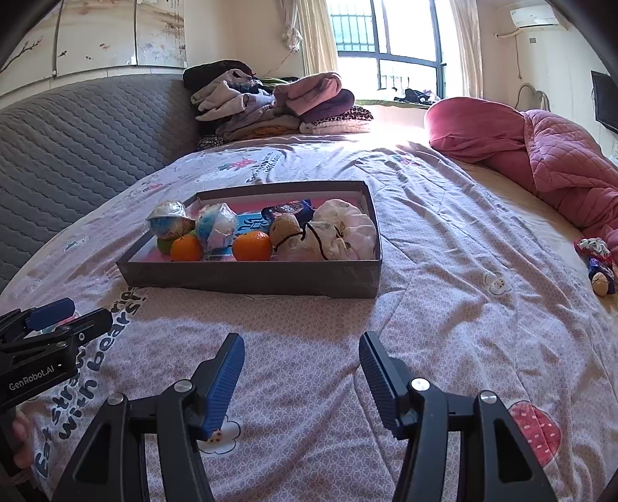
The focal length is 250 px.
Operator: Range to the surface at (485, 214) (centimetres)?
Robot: Somewhere near 31.9 centimetres.
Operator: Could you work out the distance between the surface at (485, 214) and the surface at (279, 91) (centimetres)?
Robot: It's about 121.0 centimetres.
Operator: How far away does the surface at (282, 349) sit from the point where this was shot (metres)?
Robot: I'd say 0.159 metres.
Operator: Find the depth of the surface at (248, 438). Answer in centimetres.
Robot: It's roughly 10.6 centimetres from the lens.
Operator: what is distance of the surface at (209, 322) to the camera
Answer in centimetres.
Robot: It's 18.2 centimetres away.
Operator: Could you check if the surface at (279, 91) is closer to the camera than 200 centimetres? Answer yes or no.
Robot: Yes.
